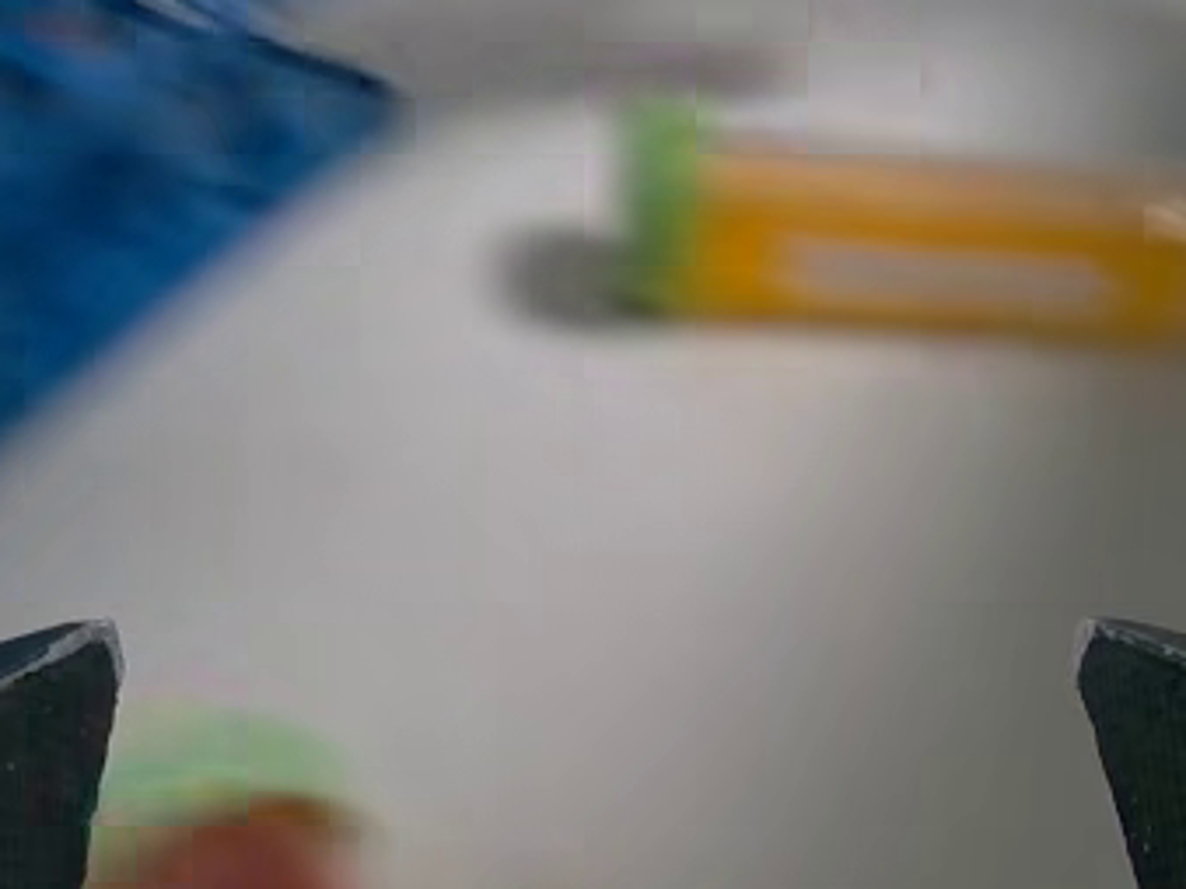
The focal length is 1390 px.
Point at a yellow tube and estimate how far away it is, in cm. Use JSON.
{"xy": [746, 229], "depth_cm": 24.2}
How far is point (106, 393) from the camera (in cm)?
24.3
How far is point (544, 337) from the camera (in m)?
0.25
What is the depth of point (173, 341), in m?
0.25
